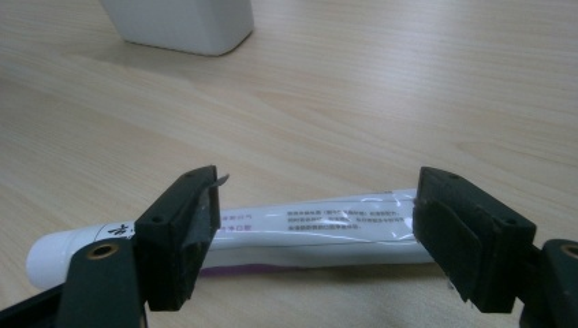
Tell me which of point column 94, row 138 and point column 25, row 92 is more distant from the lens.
point column 25, row 92
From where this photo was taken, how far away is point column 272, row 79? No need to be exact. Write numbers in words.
twenty-five centimetres
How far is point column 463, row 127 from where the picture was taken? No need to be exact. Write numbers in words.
nineteen centimetres
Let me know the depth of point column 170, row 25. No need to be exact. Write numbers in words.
twenty-seven centimetres
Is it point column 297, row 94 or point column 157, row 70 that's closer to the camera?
point column 297, row 94
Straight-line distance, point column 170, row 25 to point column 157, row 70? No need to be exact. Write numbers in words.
four centimetres
